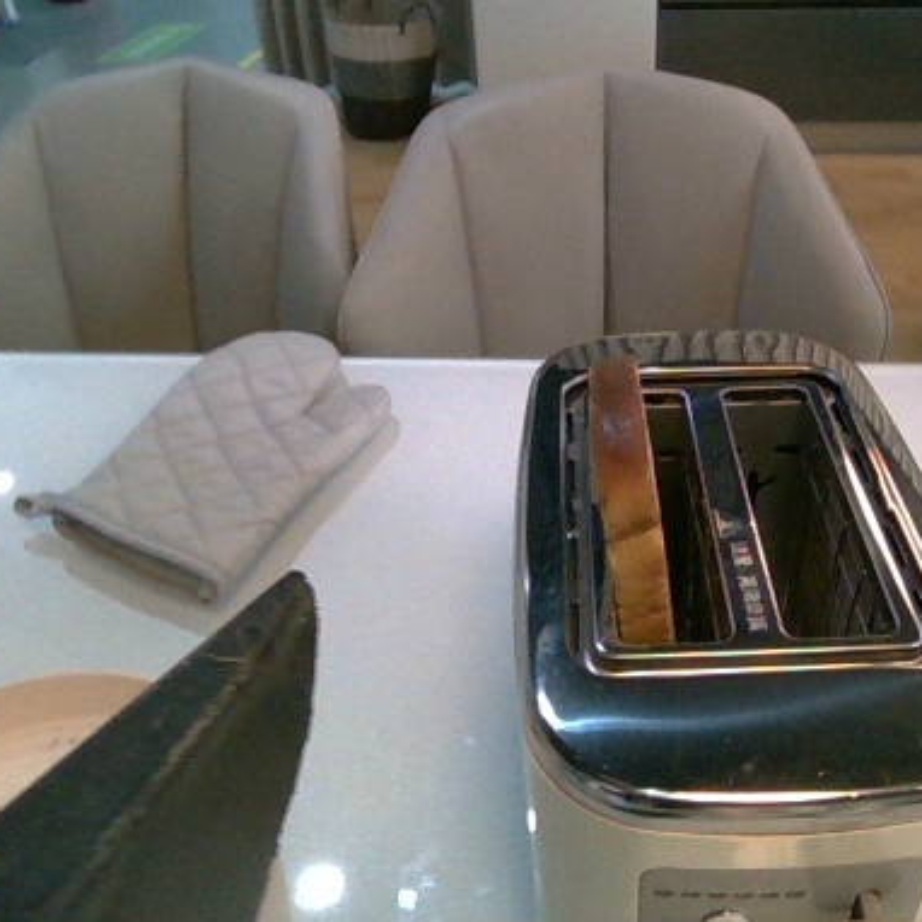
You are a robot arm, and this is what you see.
Along where the gripper points, the separation between its tips and the bread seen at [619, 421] is 21.2 cm.
